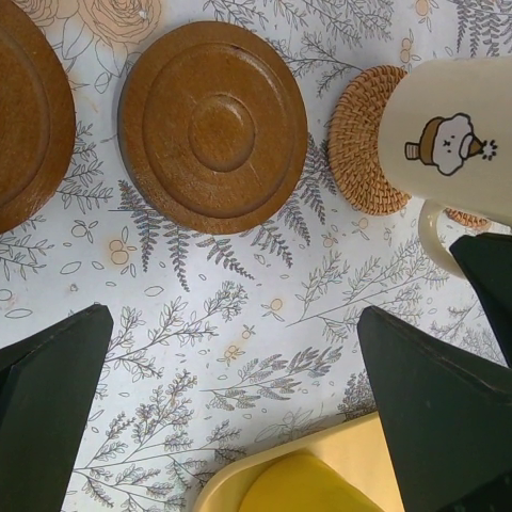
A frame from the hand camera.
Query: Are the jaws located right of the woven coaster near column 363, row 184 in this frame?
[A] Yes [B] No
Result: B
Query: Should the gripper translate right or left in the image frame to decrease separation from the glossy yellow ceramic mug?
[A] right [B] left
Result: A
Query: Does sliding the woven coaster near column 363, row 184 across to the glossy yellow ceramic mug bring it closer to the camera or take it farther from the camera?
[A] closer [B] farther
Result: A
